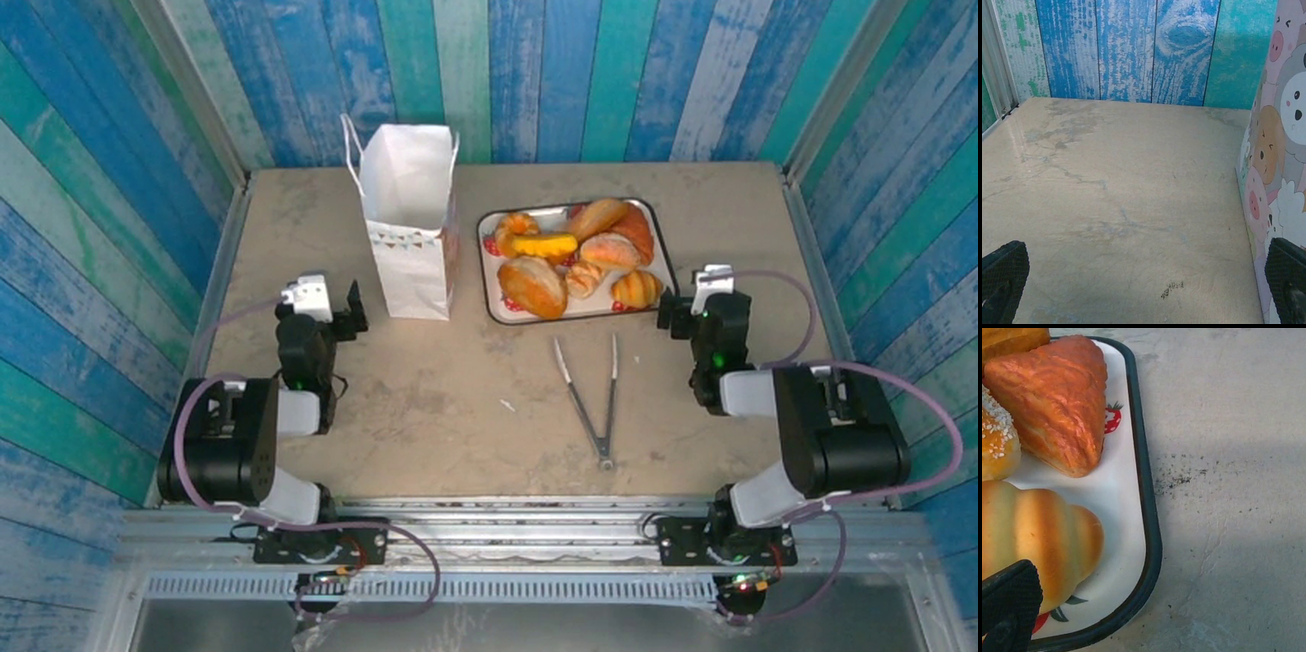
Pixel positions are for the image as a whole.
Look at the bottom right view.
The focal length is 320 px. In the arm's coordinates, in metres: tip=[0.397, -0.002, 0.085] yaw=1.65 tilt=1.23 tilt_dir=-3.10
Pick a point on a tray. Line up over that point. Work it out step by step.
Tray: at (1133, 518)
Where the gripper would land: (1180, 645)
Gap right in the picture ≈ -0.029 m
Gap up in the picture ≈ 0.063 m
Picture right, in the arm's axes = (cos(yaw), sin(yaw)) = (cos(1.65), sin(1.65)) = (-0.079, 0.997)
Picture up, in the arm's axes = (-sin(yaw), cos(yaw)) = (-0.997, -0.079)
Move = gap right × picture right + gap up × picture up = -0.029 × (-0.079, 0.997) + 0.063 × (-0.997, -0.079) = (-0.061, -0.034) m
New position = tip + move = (0.397, -0.002) + (-0.061, -0.034) = (0.336, -0.036) m
Length of the move = √((-0.061)² + (-0.034)²) = 0.070 m
Lined up before moving (within 0.02 m)? 0.070 ≥ 0.02, so no
